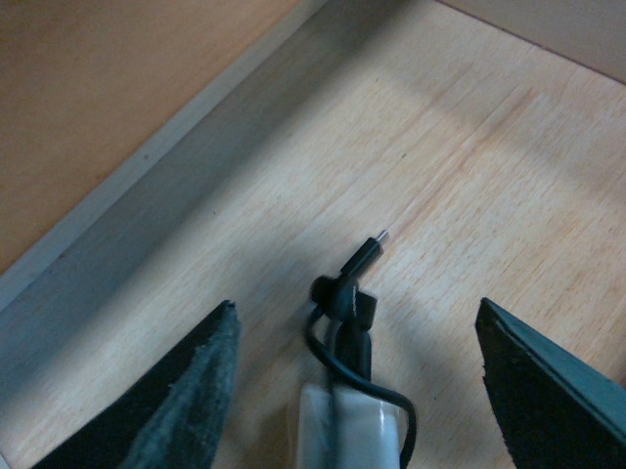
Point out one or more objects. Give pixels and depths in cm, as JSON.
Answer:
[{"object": "charger", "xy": [342, 429], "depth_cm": 13.0}]

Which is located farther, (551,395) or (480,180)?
(480,180)

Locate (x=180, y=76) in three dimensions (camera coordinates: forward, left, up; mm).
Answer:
(87, 30, 36)

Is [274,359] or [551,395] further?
[274,359]

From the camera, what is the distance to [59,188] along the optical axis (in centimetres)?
8.1

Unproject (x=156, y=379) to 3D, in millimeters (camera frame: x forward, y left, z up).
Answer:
(72, 29, -26)

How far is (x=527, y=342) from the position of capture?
8.2cm

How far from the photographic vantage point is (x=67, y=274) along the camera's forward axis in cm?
20.7

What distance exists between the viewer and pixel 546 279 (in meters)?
0.173

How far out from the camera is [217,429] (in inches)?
3.59

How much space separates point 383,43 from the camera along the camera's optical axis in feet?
0.790

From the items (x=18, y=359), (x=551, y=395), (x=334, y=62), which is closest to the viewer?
(x=551, y=395)

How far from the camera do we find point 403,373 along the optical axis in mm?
166

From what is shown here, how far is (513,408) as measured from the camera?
0.270 ft

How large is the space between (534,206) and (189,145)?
0.625ft

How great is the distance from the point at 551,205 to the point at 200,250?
176mm

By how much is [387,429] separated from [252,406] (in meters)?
0.068

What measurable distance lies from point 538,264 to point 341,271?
8.9cm
